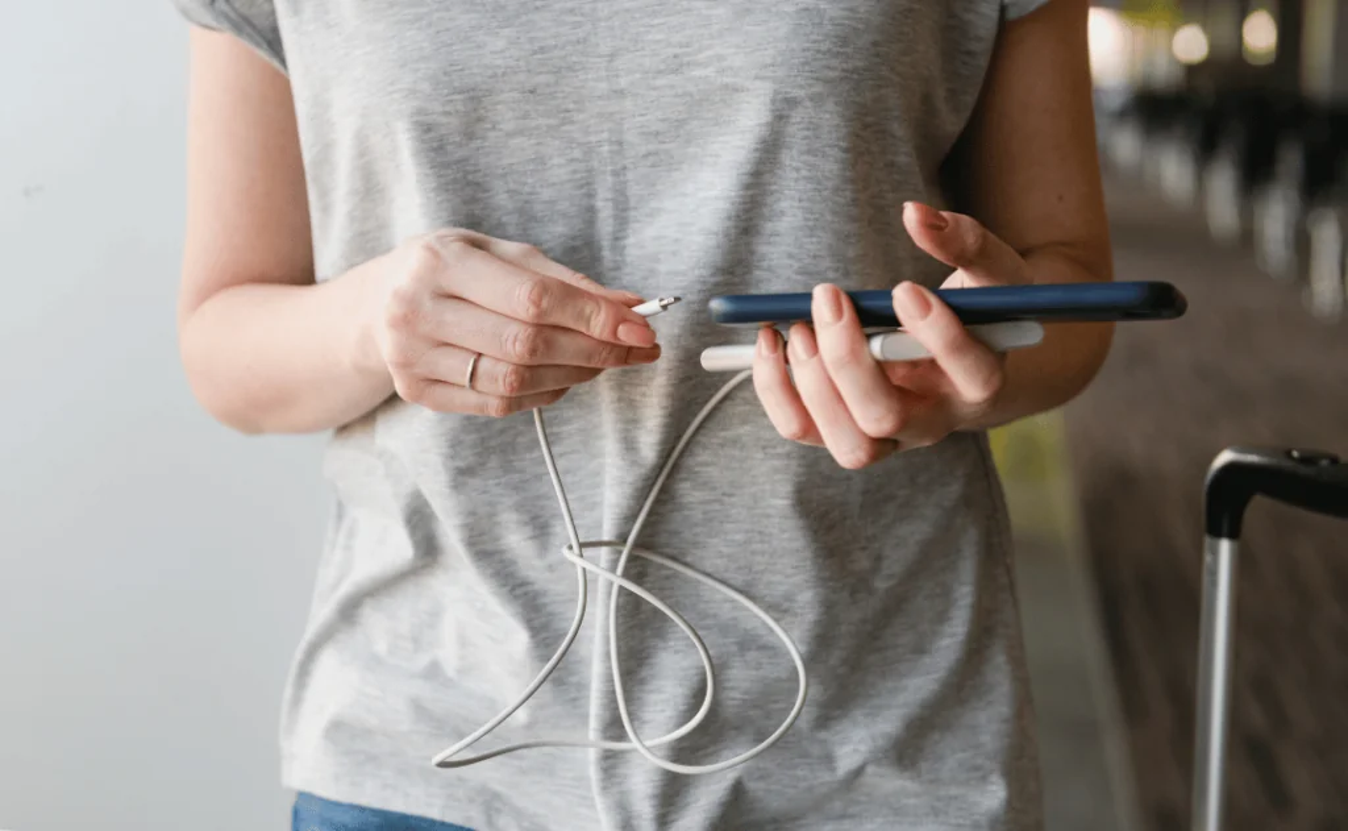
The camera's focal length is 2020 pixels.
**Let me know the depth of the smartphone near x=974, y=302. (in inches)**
25.2 in.

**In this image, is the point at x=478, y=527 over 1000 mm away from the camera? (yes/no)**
No.

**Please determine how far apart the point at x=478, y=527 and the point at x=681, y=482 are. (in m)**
0.079 m.

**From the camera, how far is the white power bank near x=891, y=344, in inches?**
25.7 in.

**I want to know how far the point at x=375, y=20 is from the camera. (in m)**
0.752 m.

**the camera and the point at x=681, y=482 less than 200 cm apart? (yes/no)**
Yes.

